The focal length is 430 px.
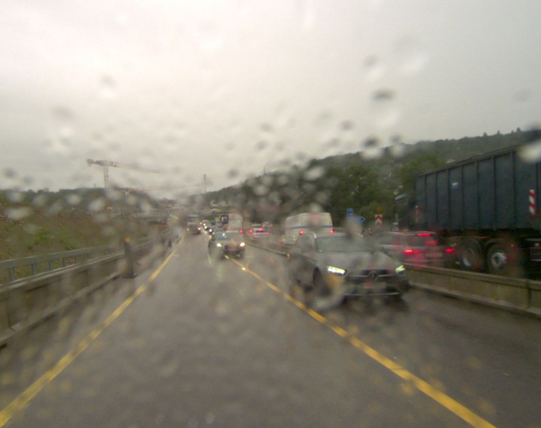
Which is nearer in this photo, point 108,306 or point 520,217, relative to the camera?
point 108,306

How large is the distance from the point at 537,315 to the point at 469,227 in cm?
822

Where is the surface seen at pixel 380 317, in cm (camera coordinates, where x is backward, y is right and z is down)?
(-817, 192, 191)

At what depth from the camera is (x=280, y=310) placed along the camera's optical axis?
29.0 feet

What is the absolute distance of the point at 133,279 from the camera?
15.0 meters

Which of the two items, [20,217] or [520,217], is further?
[20,217]

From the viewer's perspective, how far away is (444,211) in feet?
54.9

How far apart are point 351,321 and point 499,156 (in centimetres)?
867

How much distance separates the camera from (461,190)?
1582 centimetres

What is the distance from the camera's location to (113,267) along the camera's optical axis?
575 inches

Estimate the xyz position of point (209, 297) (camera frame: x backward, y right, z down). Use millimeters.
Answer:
(-10617, -1621, 2120)

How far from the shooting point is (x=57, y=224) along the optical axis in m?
34.0

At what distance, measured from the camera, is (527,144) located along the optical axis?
1295cm

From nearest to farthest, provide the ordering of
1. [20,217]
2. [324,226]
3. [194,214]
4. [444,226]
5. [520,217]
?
[520,217], [444,226], [324,226], [20,217], [194,214]

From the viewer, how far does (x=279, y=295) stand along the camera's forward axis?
35.8 feet

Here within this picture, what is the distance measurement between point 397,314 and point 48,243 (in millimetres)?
21875

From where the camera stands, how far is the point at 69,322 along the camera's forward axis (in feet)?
25.7

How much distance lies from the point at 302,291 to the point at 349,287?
1824mm

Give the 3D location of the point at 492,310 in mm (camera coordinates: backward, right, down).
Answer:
(-8425, 3923, 1791)

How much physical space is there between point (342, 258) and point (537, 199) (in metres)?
5.82

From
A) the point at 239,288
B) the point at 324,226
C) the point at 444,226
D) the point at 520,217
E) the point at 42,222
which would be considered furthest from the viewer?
the point at 42,222

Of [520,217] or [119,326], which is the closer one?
[119,326]

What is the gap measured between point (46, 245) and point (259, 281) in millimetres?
16351
